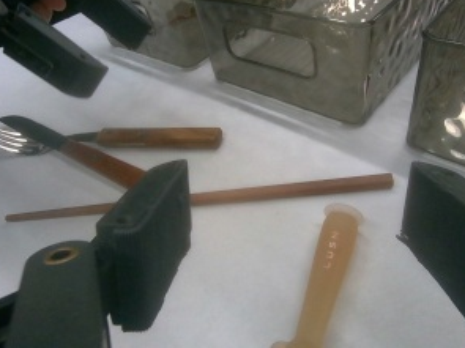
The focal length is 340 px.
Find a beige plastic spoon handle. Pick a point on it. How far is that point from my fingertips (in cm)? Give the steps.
Where the fingertips would meet: at (292, 179), depth ≈ 11.2 cm
Beige plastic spoon handle: at (336, 240), depth ≈ 17.5 cm
Ahead = object depth - fingertip depth = 17.5 - 11.2 = 6.3 cm
Right of the fingertips ≈ 2.7 cm
Down from the fingertips ≈ 3.5 cm
Total distance = sqrt(ahead^2 + right^2 + down^2) = sqrt(6.3^2 + 2.7^2 + 3.5^2) = 7.7 cm
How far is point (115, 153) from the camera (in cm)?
26.3
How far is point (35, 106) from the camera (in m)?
0.332
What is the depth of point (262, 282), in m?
0.174
